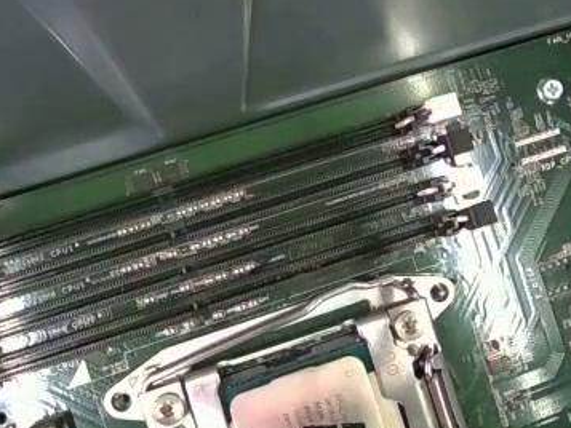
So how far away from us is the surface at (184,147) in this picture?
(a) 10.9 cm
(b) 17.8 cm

(b)

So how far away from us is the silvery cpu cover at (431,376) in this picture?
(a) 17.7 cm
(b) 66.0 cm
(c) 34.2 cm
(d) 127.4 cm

(a)

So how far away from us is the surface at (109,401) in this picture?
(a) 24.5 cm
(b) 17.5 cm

(b)

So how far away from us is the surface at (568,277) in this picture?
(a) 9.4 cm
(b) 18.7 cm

(b)

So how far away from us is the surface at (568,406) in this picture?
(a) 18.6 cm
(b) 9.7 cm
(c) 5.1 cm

(a)

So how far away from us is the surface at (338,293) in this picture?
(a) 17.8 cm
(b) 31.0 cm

(a)

